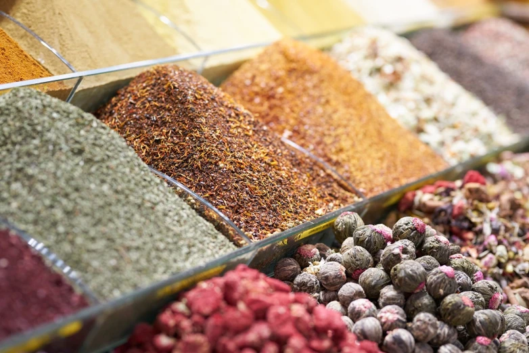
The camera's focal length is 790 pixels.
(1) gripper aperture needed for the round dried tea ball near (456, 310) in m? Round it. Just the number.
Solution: 0.02
